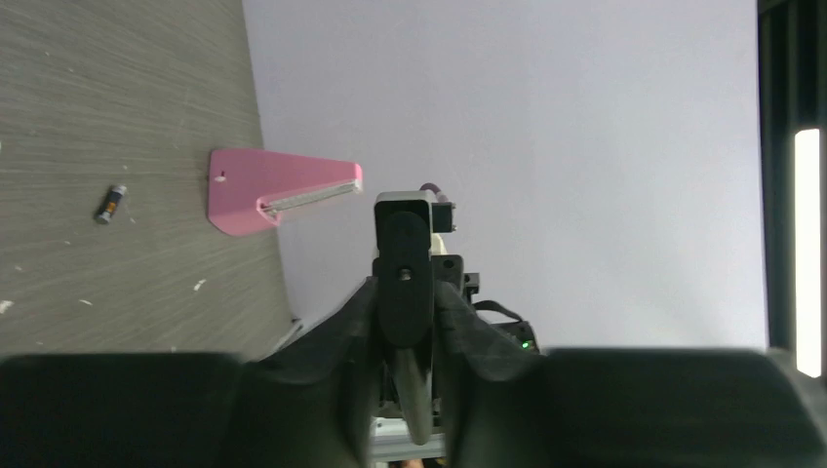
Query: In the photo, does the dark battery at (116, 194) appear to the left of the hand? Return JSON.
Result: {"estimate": true}
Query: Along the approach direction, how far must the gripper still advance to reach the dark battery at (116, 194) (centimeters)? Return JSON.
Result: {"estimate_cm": 19}
